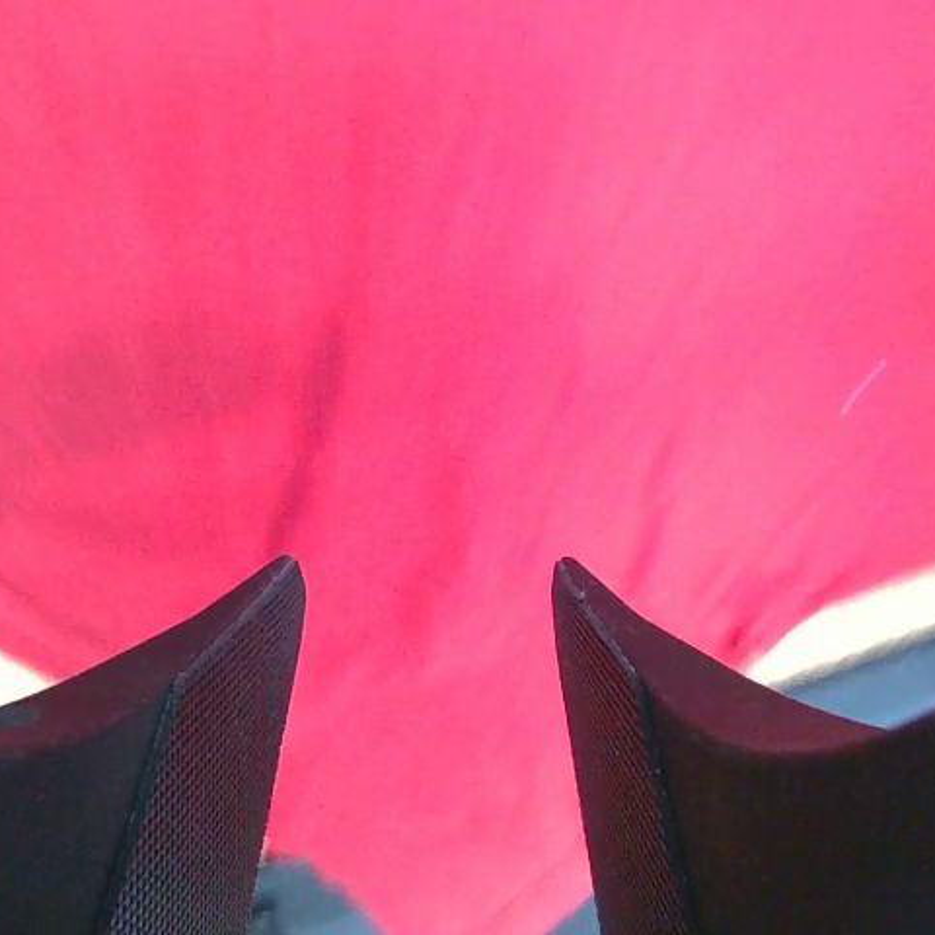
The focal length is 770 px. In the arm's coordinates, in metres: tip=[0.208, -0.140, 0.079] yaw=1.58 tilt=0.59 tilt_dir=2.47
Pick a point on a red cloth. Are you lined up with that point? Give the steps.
Red cloth: at (435, 297)
Going straight down, the gripper lands at: (334, 449)
Error right in the image ~ 0.030 m
Error up in the image ~ 0.039 m
Image right, in the arm's axes = (cos(yaw), sin(yaw)) = (cos(1.58), sin(1.58)) = (-0.009, 1.000)
Image up, in the arm's axes = (-sin(yaw), cos(yaw)) = (-1.000, -0.009)
Move = error right * image right + error up * image up = 0.030 * (-0.009, 1.000) + 0.039 * (-1.000, -0.009) = (-0.039, 0.030) m
Goal = tip + move = (0.208, -0.140) + (-0.039, 0.030) = (0.169, -0.110) m
Length of the move = sqrt((-0.039)**2 + 0.030**2) = 0.049 m
Lined up (within 0.02 m)? 0.049 >= 0.02, so no
